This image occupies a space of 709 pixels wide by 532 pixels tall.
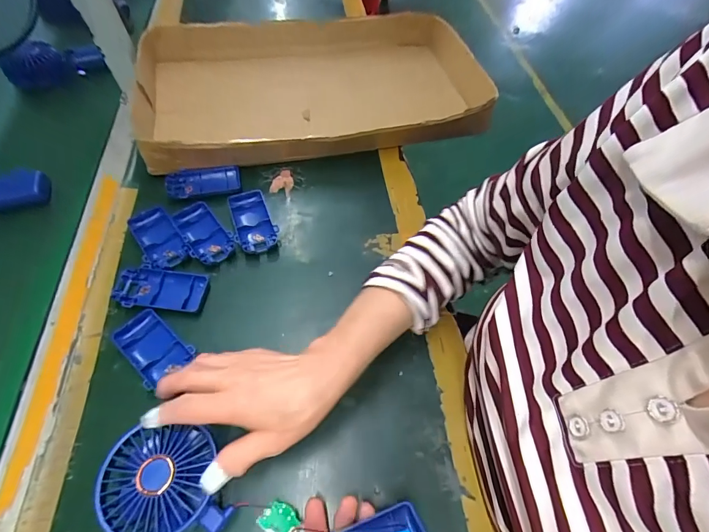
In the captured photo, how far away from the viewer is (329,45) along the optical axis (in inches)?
26.82

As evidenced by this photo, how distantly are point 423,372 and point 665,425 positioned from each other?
0.22 meters

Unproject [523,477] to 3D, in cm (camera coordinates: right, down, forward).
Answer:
(10.2, 12.7, 21.9)

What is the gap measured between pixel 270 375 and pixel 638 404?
22.3 centimetres

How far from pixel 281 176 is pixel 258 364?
307 mm

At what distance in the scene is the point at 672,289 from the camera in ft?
0.56

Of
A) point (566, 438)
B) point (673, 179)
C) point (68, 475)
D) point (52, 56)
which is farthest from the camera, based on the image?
point (52, 56)

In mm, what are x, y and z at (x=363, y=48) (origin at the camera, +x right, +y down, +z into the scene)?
(19, -434, 727)

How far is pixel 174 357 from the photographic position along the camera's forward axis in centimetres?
36.0

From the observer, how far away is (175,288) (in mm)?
401

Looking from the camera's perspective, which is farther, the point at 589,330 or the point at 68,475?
the point at 68,475

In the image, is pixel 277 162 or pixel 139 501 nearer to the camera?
pixel 139 501

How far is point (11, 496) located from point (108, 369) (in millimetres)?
112

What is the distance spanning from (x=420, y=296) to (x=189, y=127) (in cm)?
63.8

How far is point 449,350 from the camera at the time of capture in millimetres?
383

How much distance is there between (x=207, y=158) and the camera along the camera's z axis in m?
0.49

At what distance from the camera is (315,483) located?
0.32m

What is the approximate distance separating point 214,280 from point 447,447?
30.2 cm

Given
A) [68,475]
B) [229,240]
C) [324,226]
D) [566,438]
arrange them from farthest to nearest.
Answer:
[324,226] > [229,240] > [68,475] > [566,438]

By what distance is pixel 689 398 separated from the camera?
165 millimetres

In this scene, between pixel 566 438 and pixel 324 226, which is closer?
pixel 566 438

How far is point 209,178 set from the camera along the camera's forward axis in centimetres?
50.3

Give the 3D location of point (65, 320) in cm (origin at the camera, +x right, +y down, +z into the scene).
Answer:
(-30.3, 5.8, 38.2)
